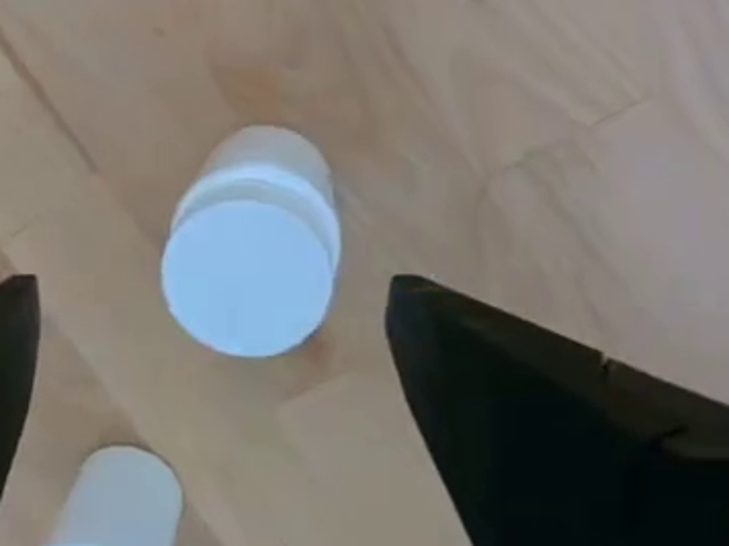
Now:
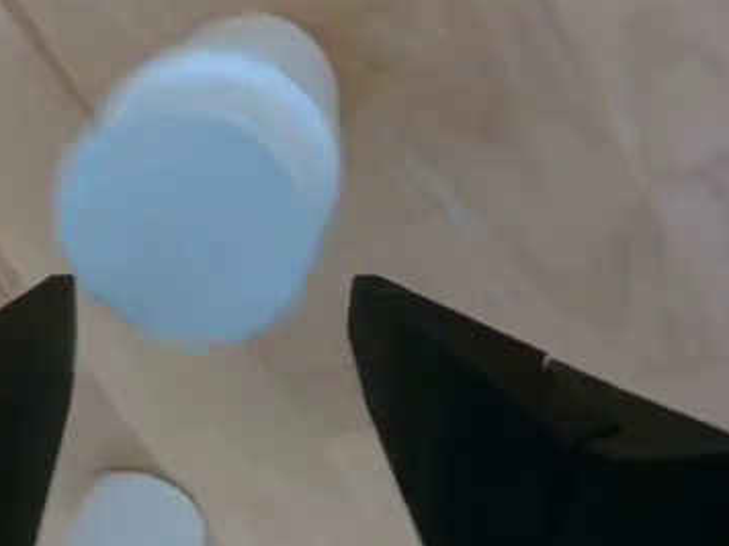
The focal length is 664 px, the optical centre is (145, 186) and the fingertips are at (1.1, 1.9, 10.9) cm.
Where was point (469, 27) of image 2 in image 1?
[348, 69]
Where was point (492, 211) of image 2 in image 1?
[380, 202]
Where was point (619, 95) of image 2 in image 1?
[456, 112]
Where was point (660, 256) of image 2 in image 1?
[501, 228]
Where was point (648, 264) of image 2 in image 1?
[493, 235]
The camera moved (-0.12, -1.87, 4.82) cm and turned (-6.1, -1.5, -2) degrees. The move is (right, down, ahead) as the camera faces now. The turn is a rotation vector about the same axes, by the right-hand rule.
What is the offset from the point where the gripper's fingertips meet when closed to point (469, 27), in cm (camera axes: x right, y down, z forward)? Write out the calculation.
Match in image 1: (348, 69)
Lens distortion: small
Corrected for the turn = (348, 69) rotated by (6.1, 1.5, 2) degrees = (378, 1)
Disparity in x = 378 - 469 = -91 px
Pixels from centre = 378 - 145 = 233 px
Depth = (focal length * move right - pixels from centre * move ahead) / disparity = (664 * (-0.12) - 233 * 4.82) / (-91) = (-79.68 - 1123.06) / (-91) = -1202.74 / (-91) = 13.2 cm
Right of the camera = (x - centre x) * depth / focal length = (469 - 145) * 13.2 / 664 = 6.4 cm
Down from the camera = (y - centre y) * depth / focal length = (27 - 186) * 13.2 / 664 = -3.2 cm
From the fingertips = (right, down, depth) - fingertips = (6.4, -3.2, 13.2) - (1.1, 1.9, 10.9) = (5.3, -5.1, 2.3) cm
Between the fingers? no
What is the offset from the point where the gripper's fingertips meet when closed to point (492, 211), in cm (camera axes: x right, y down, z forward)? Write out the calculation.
Match in image 1: (380, 202)
Lens distortion: small
Corrected for the turn = (380, 202) rotated by (6.1, 1.5, 2) degrees = (401, 140)
Disparity in x = 401 - 492 = -91 px
Pixels from centre = 401 - 145 = 256 px
Depth = (focal length * move right - pixels from centre * move ahead) / disparity = (664 * (-0.12) - 256 * 4.82) / (-91) = (-79.68 - 1233.92) / (-91) = -1313.6 / (-91) = 14.4 cm
Right of the camera = (x - centre x) * depth / focal length = (492 - 145) * 14.4 / 664 = 7.5 cm
Down from the camera = (y - centre y) * depth / focal length = (211 - 186) * 14.4 / 664 = 0.5 cm
From the fingertips = (right, down, depth) - fingertips = (7.5, 0.5, 14.4) - (1.1, 1.9, 10.9) = (6.4, -1.4, 3.5) cm
Between the fingers? no
